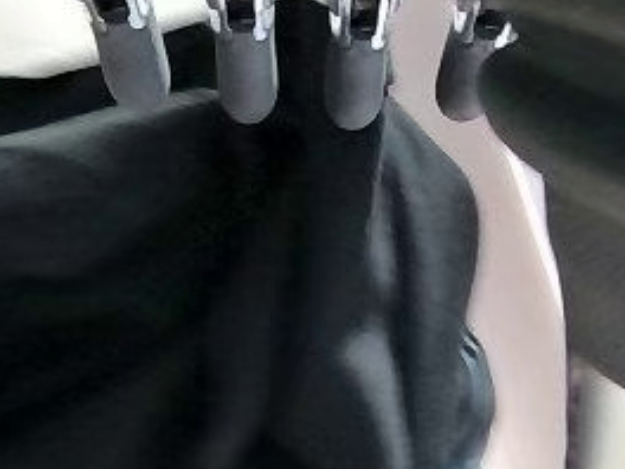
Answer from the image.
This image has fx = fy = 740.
What's the camera depth reading for pixel column 256, row 337?
A. 6.6 inches
B. 11.0 inches
Answer:
A
What is the distance between the camera and pixel column 223, row 169?
A. 1.1 inches
B. 3.6 inches
C. 2.0 inches
D. 6.6 inches
Answer:
D
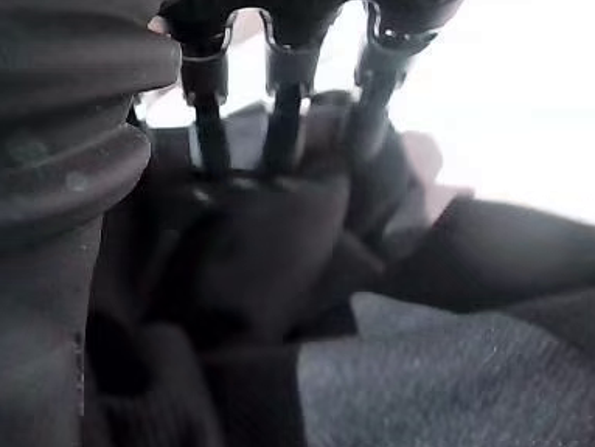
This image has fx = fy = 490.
What's the camera depth reading for pixel column 387, row 64?
A. 17.4 inches
B. 5.3 inches
C. 7.9 inches
D. 11.7 inches
Answer:
B
What is the distance between the camera and pixel column 325, row 418?
A. 3.5 inches
B. 14.8 inches
C. 9.2 inches
D. 5.7 inches
Answer:
A
